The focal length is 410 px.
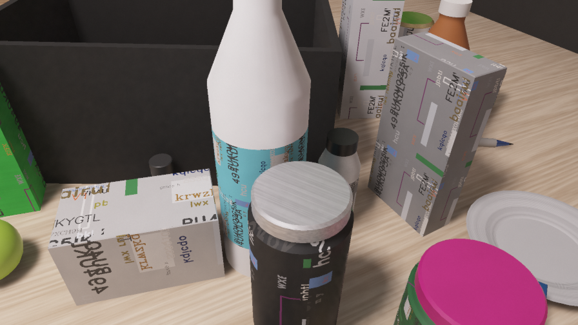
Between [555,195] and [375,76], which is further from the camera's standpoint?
[375,76]

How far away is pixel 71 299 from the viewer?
1.194 ft

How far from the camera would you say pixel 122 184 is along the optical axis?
371mm

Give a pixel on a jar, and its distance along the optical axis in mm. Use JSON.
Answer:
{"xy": [298, 244], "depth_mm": 249}

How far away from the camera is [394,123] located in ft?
1.367

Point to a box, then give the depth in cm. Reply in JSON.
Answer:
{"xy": [431, 127], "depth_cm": 37.4}

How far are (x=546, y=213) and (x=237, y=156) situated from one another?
359 mm

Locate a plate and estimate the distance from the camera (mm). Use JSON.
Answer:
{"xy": [532, 236], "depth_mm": 430}

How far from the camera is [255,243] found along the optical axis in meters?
0.266

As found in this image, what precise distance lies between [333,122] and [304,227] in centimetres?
21.4

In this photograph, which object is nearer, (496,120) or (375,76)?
(375,76)

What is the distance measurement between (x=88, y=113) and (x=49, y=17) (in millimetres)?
223

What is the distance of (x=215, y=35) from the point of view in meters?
0.633

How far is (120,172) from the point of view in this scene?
475mm

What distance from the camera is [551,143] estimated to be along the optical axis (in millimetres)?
576

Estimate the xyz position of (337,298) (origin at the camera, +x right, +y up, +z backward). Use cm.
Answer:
(3.5, -10.1, -30.3)

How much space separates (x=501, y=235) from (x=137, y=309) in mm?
367

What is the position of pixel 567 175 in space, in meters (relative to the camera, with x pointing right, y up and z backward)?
(0.352, -0.017, -0.520)

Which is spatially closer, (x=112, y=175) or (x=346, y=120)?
(x=112, y=175)

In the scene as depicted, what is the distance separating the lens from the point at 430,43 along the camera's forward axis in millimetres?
371
